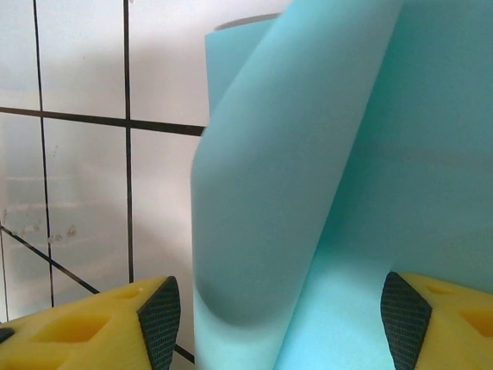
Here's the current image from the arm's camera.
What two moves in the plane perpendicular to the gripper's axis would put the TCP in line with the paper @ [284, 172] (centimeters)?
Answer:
right: 0.0; up: 3.6
